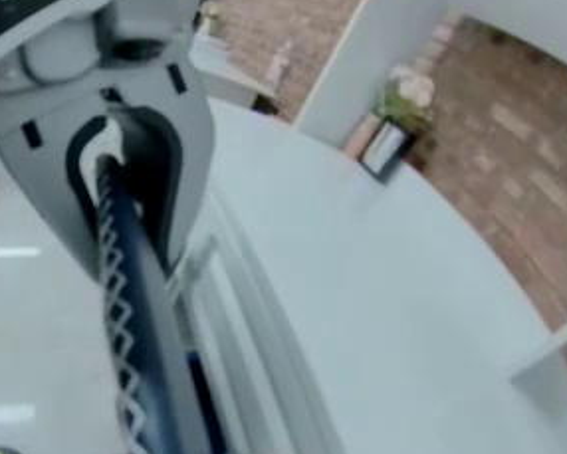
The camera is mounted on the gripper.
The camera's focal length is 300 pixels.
Need depth of pixel (363, 361) from the camera. Roughly is fine. Say it as you would aloud.

Twenty-five centimetres.

How far into the scene is pixel (125, 143), counting from the camera? Roughly is fine. Say it as you would aloud.

Seventeen centimetres.

How far from the camera would you say pixel (451, 429) is? Roughly is fine. Say it as you would aloud.

Twenty-five centimetres.

I need to know: is pixel (338, 262) over 80 centimetres from the camera?

Nope.

What's the z-distance of pixel (292, 300) from the camera? Roughly is fine. Say it as you would aloud.

Twenty-six centimetres.

How far is pixel (312, 369) from where the picture was taken? Roughly is fine. Say it as you would aloud.

Twenty-one centimetres.

please estimate depth for pixel (328, 332)
Roughly is fine. Say it as you would aloud.

Twenty-five centimetres.

